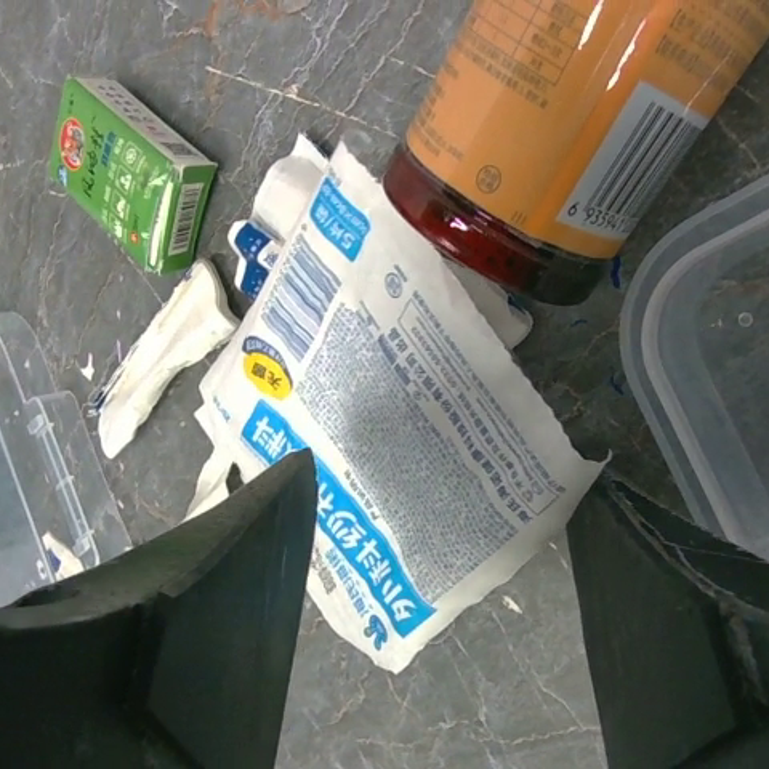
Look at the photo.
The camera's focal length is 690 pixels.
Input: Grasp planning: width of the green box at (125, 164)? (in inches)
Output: 1.4 inches
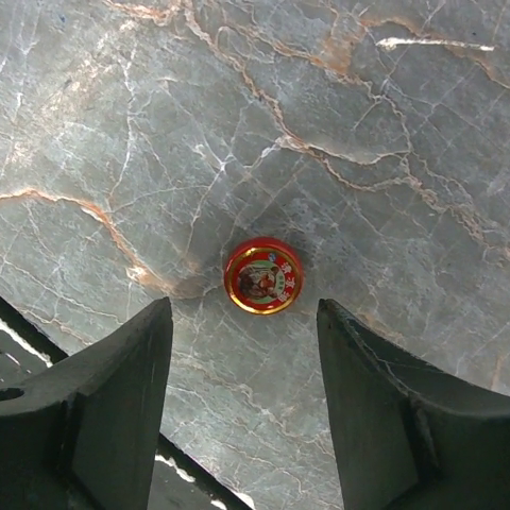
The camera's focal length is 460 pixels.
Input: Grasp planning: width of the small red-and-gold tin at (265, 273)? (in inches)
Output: 1.0 inches
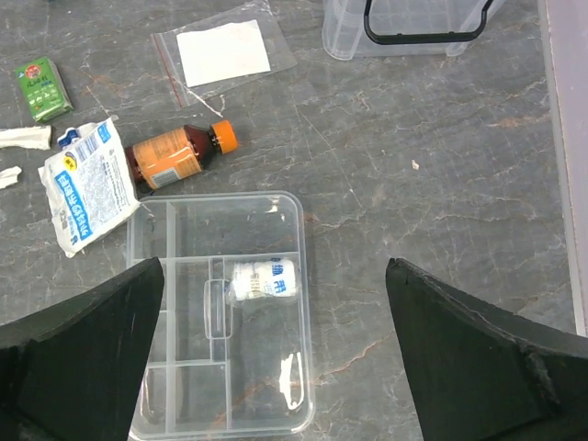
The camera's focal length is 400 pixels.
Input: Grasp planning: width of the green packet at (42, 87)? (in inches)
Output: 1.5 inches
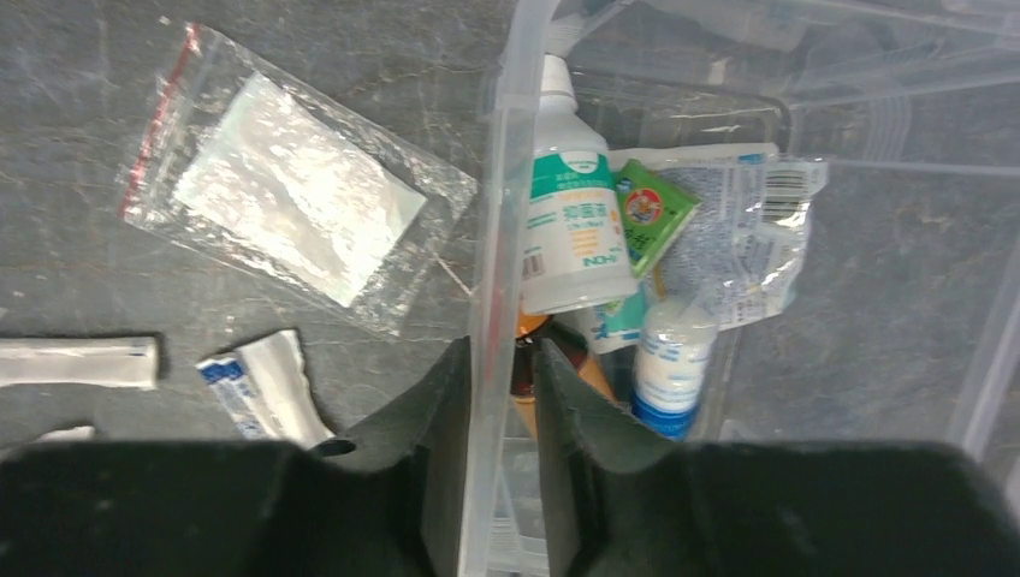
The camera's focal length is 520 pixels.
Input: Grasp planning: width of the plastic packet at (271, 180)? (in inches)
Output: 3.3 inches
